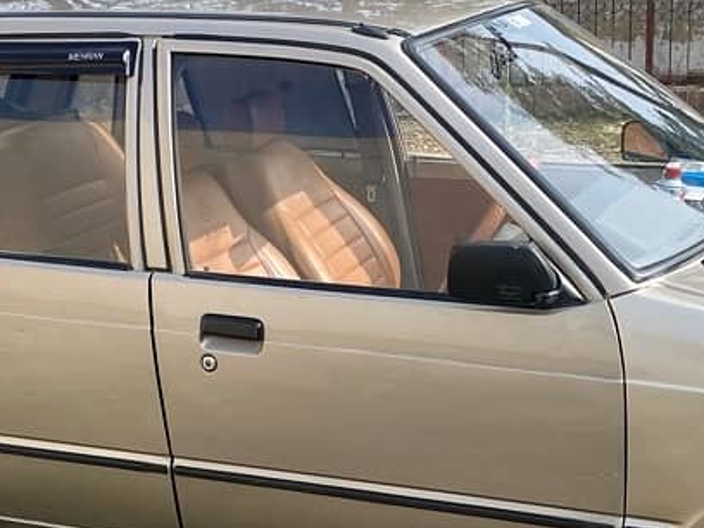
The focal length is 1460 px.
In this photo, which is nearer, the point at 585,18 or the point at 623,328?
the point at 623,328

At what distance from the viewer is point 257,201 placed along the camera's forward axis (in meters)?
3.98

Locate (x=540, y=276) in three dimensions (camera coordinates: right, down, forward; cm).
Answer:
(43, 3, 336)

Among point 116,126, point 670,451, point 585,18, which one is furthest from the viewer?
point 585,18

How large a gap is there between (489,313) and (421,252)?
410 millimetres

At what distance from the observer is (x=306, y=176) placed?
4028mm

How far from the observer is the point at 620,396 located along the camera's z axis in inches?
131

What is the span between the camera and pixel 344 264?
3842 mm

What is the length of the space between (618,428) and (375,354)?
0.61 meters

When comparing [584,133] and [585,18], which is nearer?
[584,133]

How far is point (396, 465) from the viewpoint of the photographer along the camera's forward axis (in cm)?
361

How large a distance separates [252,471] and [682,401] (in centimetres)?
114

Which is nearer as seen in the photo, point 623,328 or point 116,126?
point 623,328

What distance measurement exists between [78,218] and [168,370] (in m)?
0.54

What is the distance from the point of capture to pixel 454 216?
3.87 metres

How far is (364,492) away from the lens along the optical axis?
3658 millimetres

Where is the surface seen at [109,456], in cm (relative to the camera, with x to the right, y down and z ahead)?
(-66, 52, 395)

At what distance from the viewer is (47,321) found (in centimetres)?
392

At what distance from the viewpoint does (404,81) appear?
3661mm

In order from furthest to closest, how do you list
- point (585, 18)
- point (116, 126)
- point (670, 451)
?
1. point (585, 18)
2. point (116, 126)
3. point (670, 451)

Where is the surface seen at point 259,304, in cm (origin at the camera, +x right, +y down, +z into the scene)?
(-23, 10, 369)

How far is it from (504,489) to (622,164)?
102cm

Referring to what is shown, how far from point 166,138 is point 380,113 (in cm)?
57
